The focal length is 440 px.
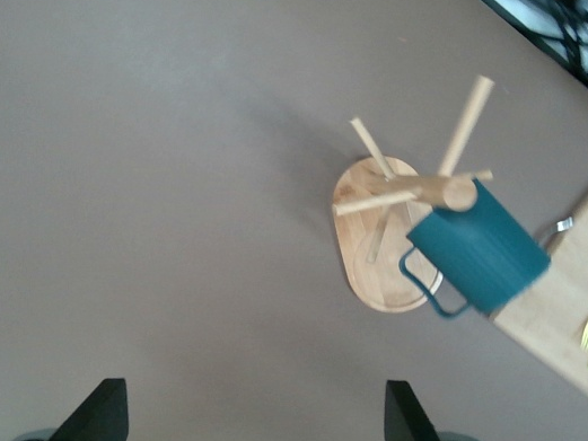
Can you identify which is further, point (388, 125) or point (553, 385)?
point (553, 385)

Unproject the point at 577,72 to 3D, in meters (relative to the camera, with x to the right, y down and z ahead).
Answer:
(0.377, -0.197, 0.597)

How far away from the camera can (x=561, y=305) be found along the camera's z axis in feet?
2.012

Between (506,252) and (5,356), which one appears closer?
(506,252)

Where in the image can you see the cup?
[480,248]

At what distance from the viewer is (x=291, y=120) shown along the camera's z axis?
58.8 cm

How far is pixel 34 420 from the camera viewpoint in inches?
24.40

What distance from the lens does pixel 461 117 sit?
1.955ft

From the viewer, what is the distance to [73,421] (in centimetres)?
11.9

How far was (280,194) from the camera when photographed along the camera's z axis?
0.598 metres

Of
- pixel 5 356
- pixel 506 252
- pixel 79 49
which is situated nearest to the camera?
pixel 506 252

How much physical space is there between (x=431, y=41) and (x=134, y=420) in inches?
26.53

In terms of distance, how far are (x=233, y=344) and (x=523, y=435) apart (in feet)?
1.506

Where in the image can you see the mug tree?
(382, 248)

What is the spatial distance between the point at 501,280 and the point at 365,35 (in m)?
0.375

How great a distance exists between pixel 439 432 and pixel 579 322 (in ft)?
0.839

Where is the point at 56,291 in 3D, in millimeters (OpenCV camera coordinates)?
(-334, 100, 600)

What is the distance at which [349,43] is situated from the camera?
580 millimetres

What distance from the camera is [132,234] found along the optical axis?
0.596m
